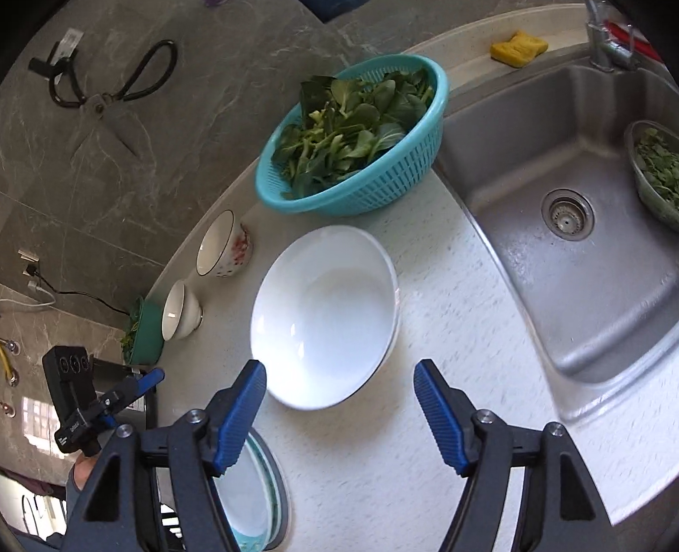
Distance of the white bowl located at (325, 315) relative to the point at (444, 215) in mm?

159

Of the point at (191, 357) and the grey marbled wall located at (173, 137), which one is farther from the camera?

point at (191, 357)

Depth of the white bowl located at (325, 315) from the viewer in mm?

280

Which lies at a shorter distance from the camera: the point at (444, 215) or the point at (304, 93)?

point at (444, 215)

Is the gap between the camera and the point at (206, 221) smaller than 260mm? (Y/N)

N

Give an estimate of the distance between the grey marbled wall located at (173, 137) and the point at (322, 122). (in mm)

238

